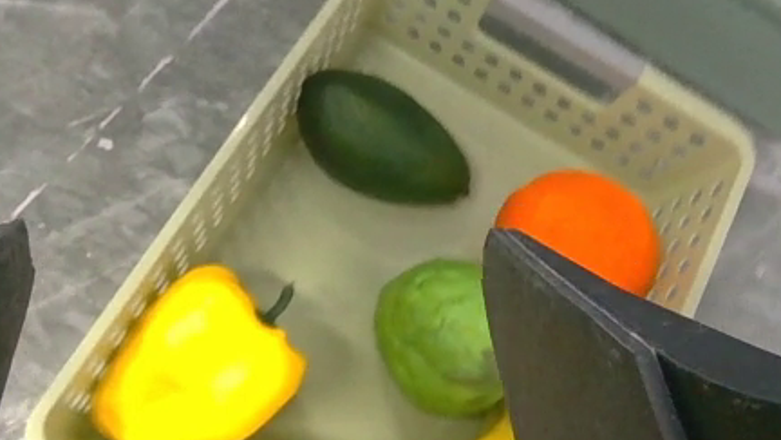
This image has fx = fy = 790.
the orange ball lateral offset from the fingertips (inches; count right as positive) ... 5.5
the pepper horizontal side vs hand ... left
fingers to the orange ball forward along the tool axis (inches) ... 5.2
